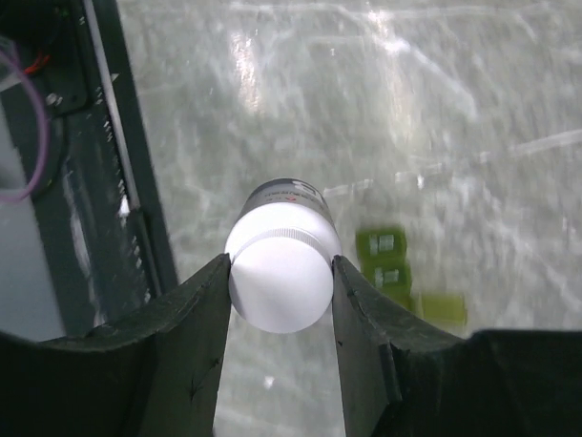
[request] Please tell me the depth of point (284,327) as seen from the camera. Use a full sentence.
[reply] In this image, the depth of point (284,327) is roughly 14.2 centimeters.
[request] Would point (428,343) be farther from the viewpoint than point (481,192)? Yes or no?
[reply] No
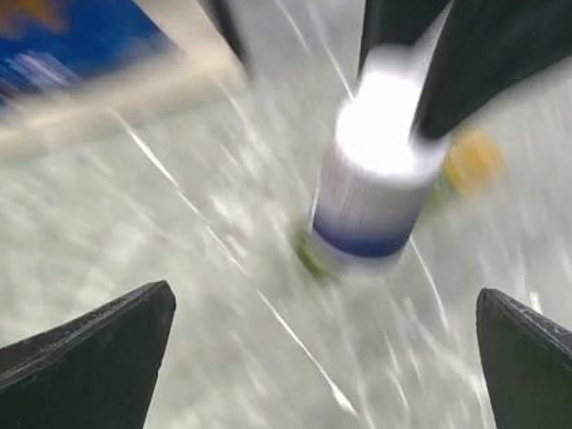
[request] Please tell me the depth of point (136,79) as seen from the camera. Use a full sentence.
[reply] In this image, the depth of point (136,79) is roughly 46.1 centimeters.
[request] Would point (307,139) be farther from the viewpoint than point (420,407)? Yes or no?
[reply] Yes
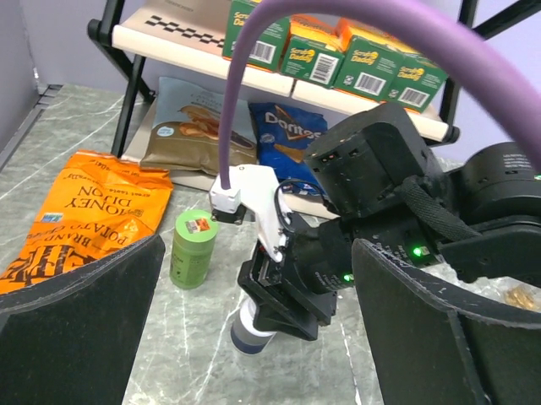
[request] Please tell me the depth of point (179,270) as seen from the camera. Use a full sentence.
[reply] In this image, the depth of point (179,270) is roughly 41.1 centimeters.
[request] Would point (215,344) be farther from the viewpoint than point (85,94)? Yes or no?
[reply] No
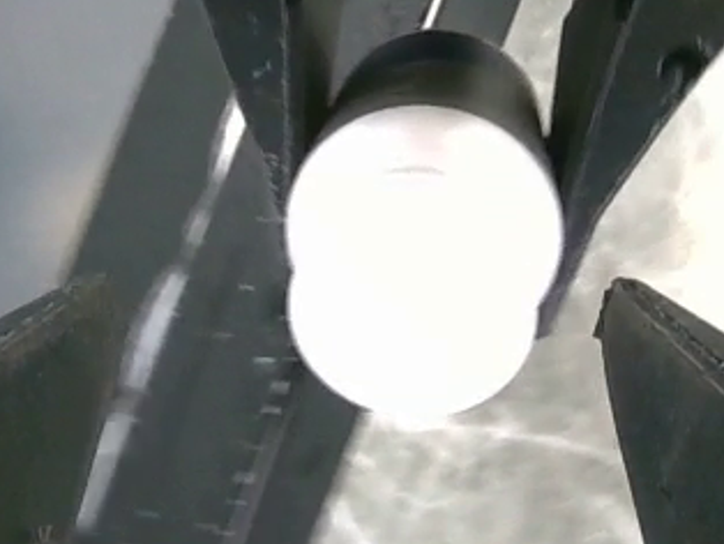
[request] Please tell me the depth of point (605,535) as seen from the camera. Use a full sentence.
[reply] In this image, the depth of point (605,535) is roughly 37.9 centimeters.
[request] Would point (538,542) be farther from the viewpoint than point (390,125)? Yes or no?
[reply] Yes
